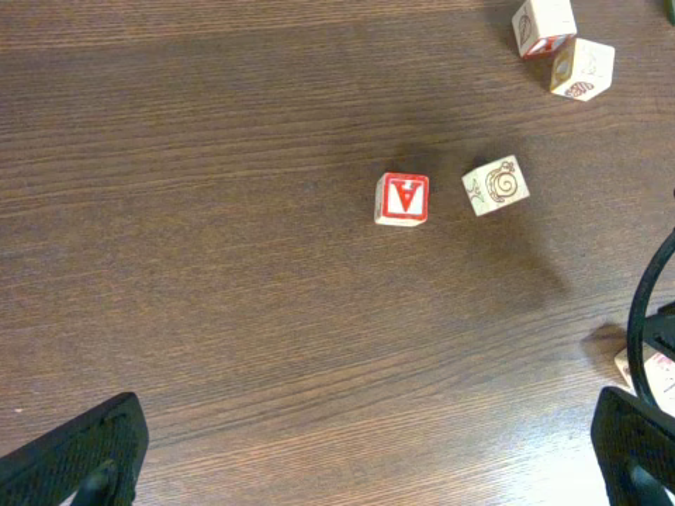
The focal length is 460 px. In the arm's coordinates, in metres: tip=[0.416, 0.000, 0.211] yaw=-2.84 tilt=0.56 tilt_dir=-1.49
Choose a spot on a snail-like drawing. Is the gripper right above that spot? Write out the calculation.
Snail-like drawing: pixel (495, 183)
Going straight down, the gripper lands at: (328, 331)
Error right in the picture ≈ 0.108 m
Error up in the picture ≈ 0.101 m
Picture right, in the arm's axes = (cos(yaw), sin(yaw)) = (cos(-2.84), sin(-2.84)) = (-0.955, -0.297)
Picture up, in the arm's axes = (-sin(yaw), cos(yaw)) = (0.297, -0.955)
Move = error right × picture right + error up × picture up = 0.108 × (-0.955, -0.297) + 0.101 × (0.297, -0.955) = (-0.073, -0.129) m
Goal = tip + move = (0.416, 0.000) + (-0.073, -0.129) = (0.343, -0.129) m
Distance to move = √((-0.073)² + (-0.129)²) = 0.148 m
Lined up (within 0.02 m)? 0.148 ≥ 0.02, so no
